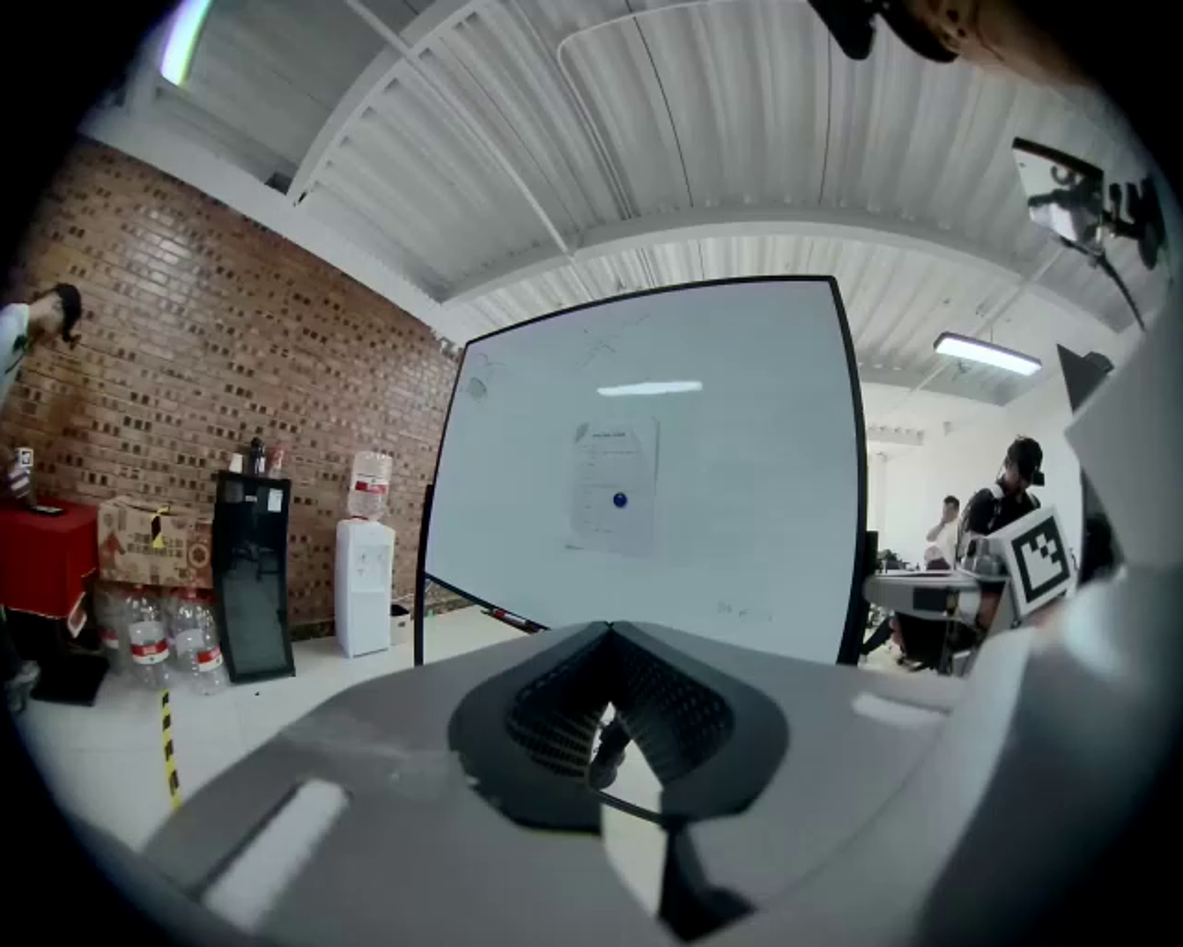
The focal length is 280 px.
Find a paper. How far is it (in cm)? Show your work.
Position in the image: (614, 472)
Endpoints: (610, 550), (617, 423)
Size in the image = √((617 − 610)² + (550 − 423)²) = 127 px
Physical size ≈ 27.5 cm
Depth = focal length × physical size / size in the image = 280 × 27.5 / 127 = 60.6 cm
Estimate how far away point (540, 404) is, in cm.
71.2
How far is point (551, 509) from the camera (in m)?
0.648
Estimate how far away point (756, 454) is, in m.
0.468
